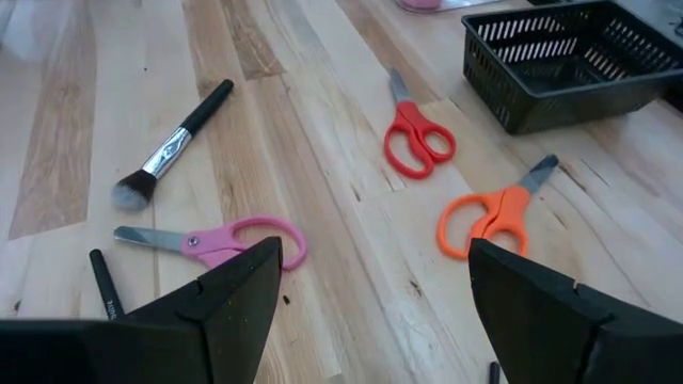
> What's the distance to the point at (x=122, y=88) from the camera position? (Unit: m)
0.314 metres
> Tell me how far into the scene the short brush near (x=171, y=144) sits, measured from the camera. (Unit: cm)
26.3 centimetres
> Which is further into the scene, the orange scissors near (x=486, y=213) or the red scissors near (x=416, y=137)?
The red scissors
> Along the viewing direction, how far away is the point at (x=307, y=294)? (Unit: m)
0.209 metres
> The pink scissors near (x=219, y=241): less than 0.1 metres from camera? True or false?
False
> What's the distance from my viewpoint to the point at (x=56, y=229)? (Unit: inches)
9.0 inches
